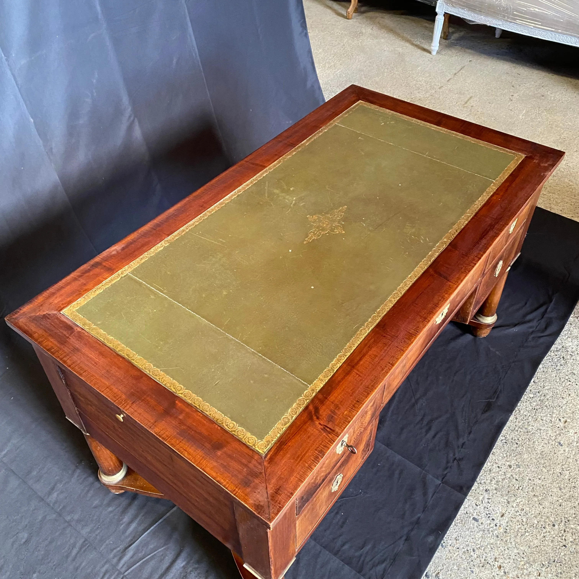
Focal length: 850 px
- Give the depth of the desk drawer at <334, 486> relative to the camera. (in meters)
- The depth is 1.94 m.
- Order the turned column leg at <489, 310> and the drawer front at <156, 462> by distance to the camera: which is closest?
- I'd say the drawer front.
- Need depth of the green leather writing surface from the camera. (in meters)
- Estimated at 2.05 m.
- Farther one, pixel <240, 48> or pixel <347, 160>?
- I'd go with pixel <240, 48>.
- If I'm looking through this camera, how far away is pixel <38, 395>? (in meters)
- Somewhere near 2.58 m.
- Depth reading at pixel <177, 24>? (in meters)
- I'd say 2.84 m.
